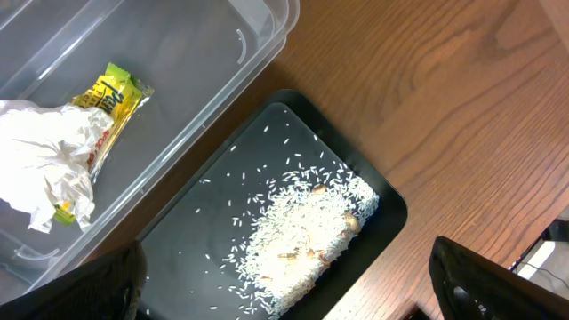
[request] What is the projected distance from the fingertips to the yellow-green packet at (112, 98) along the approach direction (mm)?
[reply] about 165 millimeters
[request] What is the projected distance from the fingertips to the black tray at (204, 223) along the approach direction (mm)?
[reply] about 162 millimeters
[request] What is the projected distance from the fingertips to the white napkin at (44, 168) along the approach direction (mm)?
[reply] about 120 millimeters
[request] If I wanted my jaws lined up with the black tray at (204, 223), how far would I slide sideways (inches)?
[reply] 3.1 inches to the left
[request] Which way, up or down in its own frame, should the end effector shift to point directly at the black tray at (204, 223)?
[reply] down
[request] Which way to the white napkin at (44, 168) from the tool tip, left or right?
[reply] left
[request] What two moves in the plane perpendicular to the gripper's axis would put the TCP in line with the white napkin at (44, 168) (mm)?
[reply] 180 millimeters to the left; 25 millimeters down
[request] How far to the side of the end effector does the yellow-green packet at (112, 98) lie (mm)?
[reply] 142 millimeters to the left
